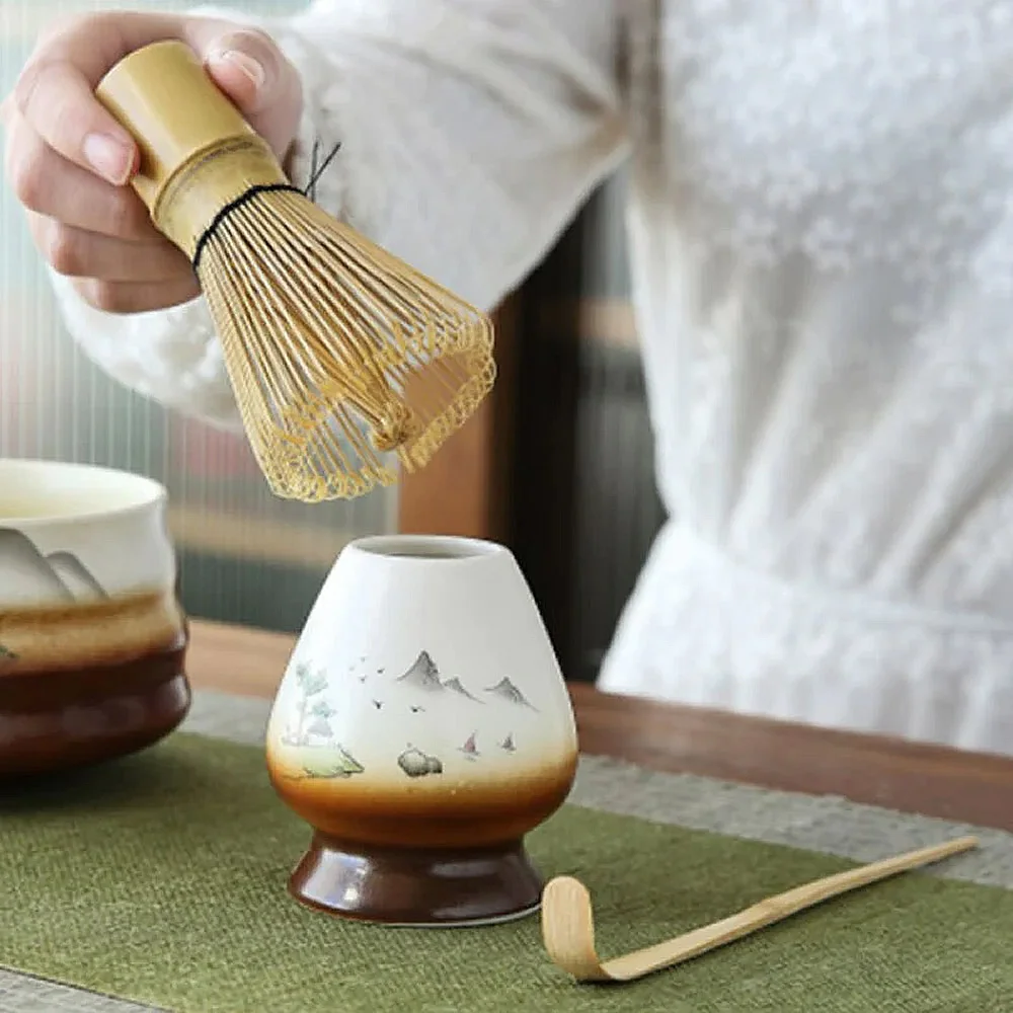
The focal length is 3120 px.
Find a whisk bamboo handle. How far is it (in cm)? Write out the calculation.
Location: (184, 140)
Opposite edges: (140, 49), (219, 211)
Span in pixels = √((219 − 140)² + (211 − 49)²) = 180 px
Actual span ≈ 4.0 cm
Distance = focal length × actual span / span in pixels = 3120 × 4.0 / 180 = 69.3 cm
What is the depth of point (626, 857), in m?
0.730
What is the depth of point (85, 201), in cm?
77.0
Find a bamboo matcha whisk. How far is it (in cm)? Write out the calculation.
Location: (299, 297)
Opposite edges: (125, 62), (420, 467)
Span in pixels = √((420 − 125)² + (467 − 62)²) = 501 px
Actual span ≈ 11.0 cm
Distance = focal length × actual span / span in pixels = 3120 × 11.0 / 501 = 68.5 cm
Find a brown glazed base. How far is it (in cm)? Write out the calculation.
Location: (416, 883)
Opposite edges: (289, 879), (540, 889)
Span in pixels = √((540 − 289)² + (889 − 879)²) = 251 px
Actual span ≈ 5.4 cm
Distance = focal length × actual span / span in pixels = 3120 × 5.4 / 251 = 67.1 cm
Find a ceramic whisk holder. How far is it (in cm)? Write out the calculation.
Location: (422, 733)
Opposite edges: (416, 922), (429, 539)
Span in pixels = √((429 − 416)² + (922 − 539)²) = 383 px
Actual span ≈ 8.2 cm
Distance = focal length × actual span / span in pixels = 3120 × 8.2 / 383 = 66.8 cm
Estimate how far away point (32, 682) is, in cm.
74.5
